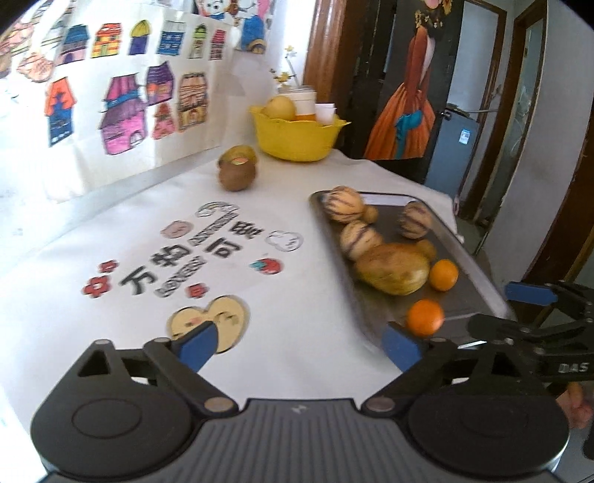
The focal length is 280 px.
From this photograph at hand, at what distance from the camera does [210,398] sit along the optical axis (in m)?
0.061

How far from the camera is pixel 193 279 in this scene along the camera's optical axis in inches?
9.82

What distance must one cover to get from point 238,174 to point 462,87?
2344 mm

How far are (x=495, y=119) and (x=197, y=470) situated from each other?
2597 millimetres

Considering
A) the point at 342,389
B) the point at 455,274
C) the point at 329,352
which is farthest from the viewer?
the point at 455,274

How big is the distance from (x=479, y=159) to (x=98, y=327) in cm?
262.0

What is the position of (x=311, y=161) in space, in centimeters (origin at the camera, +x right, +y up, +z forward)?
(2.6, 20.3, 55.7)

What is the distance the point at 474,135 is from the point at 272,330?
2.045 m

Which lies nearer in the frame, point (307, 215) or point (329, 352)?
point (329, 352)

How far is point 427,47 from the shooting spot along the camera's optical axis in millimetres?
817

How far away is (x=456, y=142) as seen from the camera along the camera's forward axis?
5.070ft

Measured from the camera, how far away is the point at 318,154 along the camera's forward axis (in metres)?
0.544

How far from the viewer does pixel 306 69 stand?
0.565m

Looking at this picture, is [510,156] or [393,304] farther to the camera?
[510,156]

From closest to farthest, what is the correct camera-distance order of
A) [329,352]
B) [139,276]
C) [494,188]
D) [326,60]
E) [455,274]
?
1. [329,352]
2. [139,276]
3. [455,274]
4. [326,60]
5. [494,188]

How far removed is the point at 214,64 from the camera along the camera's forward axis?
38.7cm

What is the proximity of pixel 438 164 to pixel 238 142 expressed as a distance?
155.3 cm

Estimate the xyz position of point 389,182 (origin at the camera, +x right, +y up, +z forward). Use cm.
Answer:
(19.7, 16.4, 56.3)

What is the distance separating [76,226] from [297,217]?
30.8cm

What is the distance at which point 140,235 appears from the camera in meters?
0.288

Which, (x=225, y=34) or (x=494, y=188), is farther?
(x=494, y=188)

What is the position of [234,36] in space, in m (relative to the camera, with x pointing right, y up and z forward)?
(-0.120, 0.409, 0.377)

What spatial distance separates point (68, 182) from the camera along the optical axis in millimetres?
232
